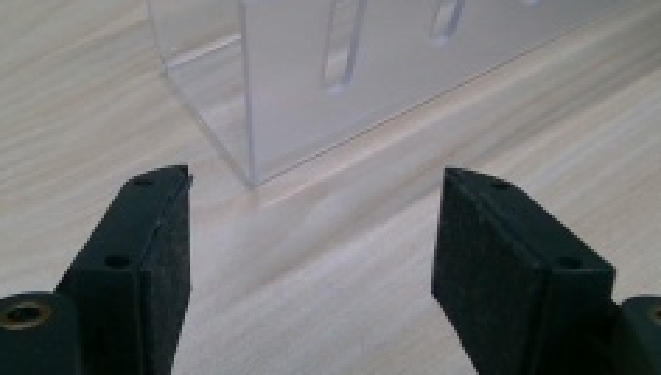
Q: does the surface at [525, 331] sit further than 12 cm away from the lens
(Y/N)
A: N
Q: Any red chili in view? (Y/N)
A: N
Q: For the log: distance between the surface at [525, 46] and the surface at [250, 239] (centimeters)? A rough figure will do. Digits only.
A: 12
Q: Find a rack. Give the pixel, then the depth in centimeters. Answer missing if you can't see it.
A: [382, 9], 16 cm
